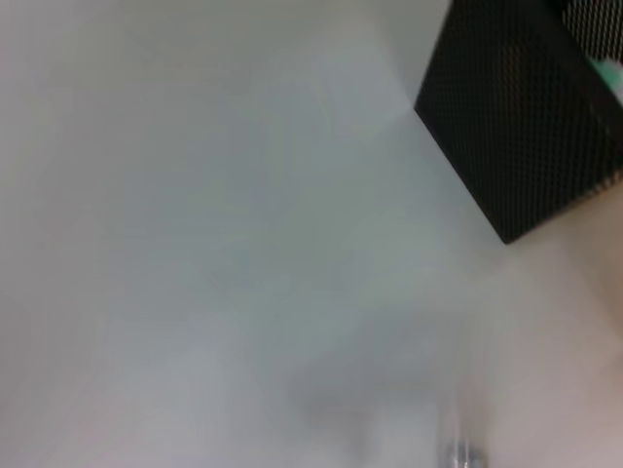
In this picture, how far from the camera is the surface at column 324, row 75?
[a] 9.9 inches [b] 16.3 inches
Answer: [a] 9.9 inches
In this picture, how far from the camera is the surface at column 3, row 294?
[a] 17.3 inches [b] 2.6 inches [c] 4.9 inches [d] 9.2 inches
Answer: [d] 9.2 inches
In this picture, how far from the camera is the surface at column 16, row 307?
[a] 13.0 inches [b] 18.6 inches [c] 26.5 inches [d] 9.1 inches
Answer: [d] 9.1 inches
